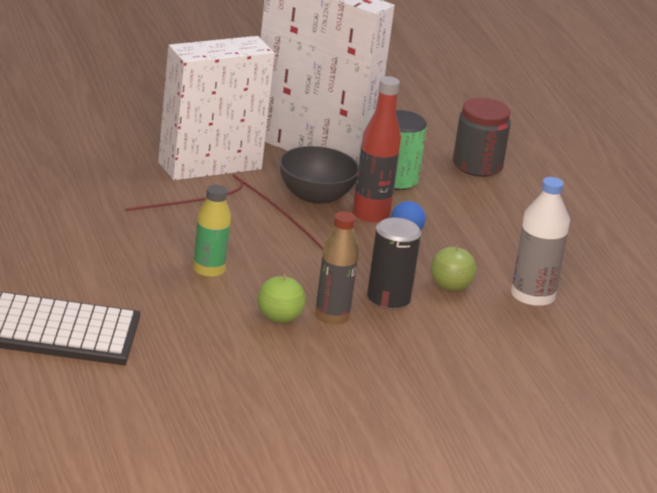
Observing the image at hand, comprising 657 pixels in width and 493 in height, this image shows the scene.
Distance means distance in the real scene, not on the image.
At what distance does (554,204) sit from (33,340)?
78.9cm

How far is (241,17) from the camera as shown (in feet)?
14.283

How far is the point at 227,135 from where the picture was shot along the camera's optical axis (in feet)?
12.415

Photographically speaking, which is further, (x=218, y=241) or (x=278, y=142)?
(x=278, y=142)

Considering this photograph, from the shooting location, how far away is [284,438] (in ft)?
10.451

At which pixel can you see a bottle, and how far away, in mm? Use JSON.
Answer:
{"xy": [212, 232], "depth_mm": 3497}

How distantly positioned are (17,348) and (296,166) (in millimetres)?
694

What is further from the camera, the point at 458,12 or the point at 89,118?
the point at 458,12

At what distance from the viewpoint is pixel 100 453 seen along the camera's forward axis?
3.108m

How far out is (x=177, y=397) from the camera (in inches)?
127.67

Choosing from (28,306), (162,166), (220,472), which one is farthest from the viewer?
(162,166)

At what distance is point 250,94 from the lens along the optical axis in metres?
3.765

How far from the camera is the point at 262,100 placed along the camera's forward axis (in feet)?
12.404

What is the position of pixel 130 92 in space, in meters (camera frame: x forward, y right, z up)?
(4.036, -0.334, 0.260)

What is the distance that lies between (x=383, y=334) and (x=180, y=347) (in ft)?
0.991

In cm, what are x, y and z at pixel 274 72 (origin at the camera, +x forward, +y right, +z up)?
(386.7, -8.7, 28.1)

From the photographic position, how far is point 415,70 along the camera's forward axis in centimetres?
424.1

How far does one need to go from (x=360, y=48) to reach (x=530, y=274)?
0.481 meters
